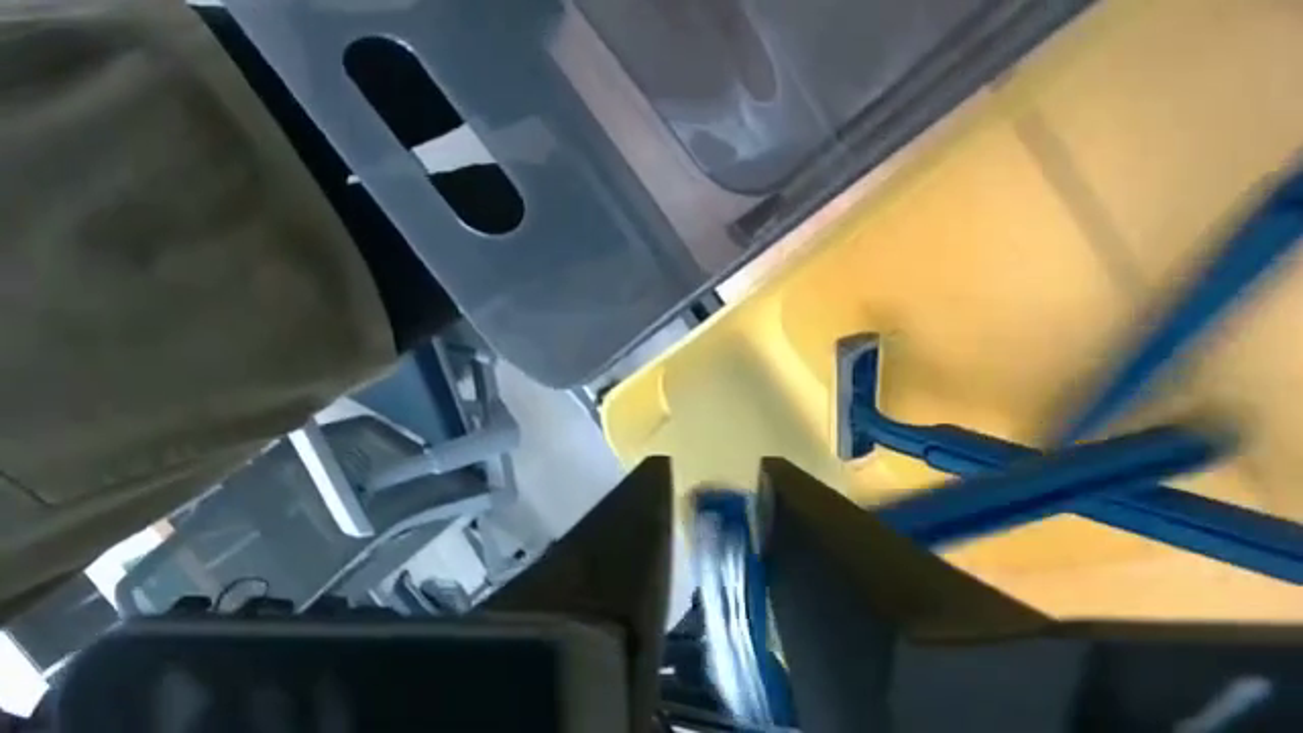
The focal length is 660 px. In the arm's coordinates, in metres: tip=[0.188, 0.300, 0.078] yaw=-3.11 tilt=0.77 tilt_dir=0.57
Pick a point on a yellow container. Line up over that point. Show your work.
Yellow container: at (1021, 243)
Going straight down, the gripper lands at: (930, 262)
Offset right in the picture ≈ 0.016 m
Offset up in the picture ≈ 0.011 m
Picture right, in the arm's axes = (cos(yaw), sin(yaw)) = (cos(-3.11), sin(-3.11)) = (-1.000, -0.032)
Picture up, in the arm's axes = (-sin(yaw), cos(yaw)) = (0.032, -1.000)
Move = offset right × picture right + offset up × picture up = 0.016 × (-1.000, -0.032) + 0.011 × (0.032, -1.000) = (-0.016, -0.012) m
Target = tip + move = (0.188, 0.300) + (-0.016, -0.012) = (0.172, 0.288) m
Distance to move = √((-0.016)² + (-0.012)²) = 0.02000 m
Already lined up (within 0.02 m)? 0.02000 ≥ 0.02, so no
